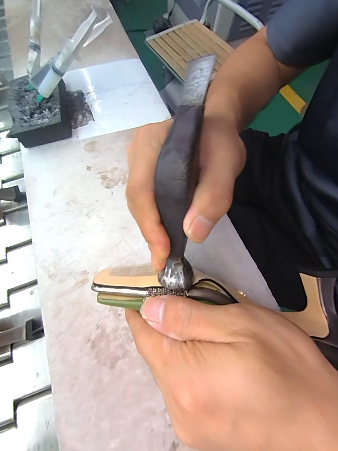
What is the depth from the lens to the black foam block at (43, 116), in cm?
30.7
